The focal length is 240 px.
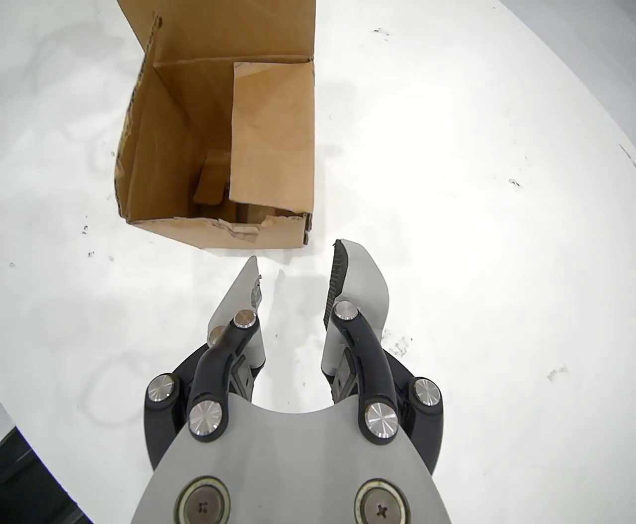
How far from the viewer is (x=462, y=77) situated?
18.8cm

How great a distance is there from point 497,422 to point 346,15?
365 millimetres

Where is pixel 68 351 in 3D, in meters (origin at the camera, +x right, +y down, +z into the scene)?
(-0.176, 0.068, 0.186)

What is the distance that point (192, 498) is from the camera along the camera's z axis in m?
0.05

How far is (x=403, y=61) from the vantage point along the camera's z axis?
190mm

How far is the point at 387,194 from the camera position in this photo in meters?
0.18

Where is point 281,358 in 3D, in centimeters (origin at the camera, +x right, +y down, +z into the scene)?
(-1.1, 7.2, 18.1)

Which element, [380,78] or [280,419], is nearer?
[280,419]

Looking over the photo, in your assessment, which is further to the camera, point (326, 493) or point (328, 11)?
point (328, 11)

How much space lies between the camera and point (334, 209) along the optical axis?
0.19 m

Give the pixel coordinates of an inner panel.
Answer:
(274, 134)

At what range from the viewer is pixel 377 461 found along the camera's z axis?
0.05 metres

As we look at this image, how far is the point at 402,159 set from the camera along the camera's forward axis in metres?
0.19

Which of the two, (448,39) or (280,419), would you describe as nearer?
(280,419)

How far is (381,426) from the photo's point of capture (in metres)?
0.06

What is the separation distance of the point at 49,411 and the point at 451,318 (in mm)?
324

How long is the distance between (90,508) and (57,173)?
27.6 centimetres

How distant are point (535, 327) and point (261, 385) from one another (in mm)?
224
